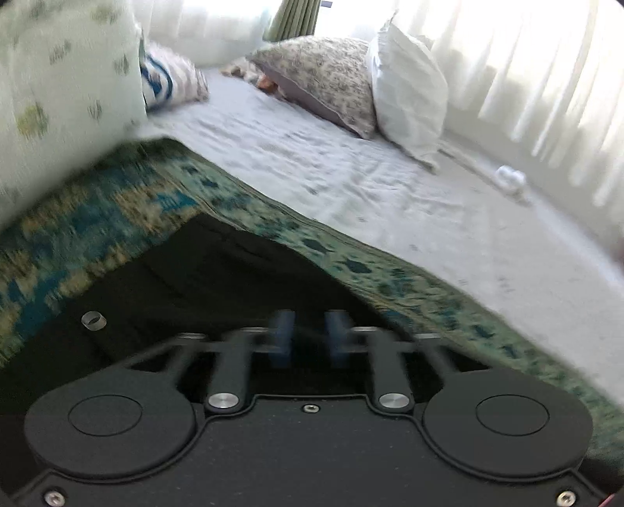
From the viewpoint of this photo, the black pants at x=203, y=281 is 23.4 centimetres away.
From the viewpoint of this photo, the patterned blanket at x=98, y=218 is 25.8 centimetres away.
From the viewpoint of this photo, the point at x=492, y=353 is 26.6 centimetres away.
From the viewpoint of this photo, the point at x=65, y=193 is 26.7 centimetres away.
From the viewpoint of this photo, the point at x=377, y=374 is 6.9 centimetres away.
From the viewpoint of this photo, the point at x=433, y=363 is 7.3 centimetres away.
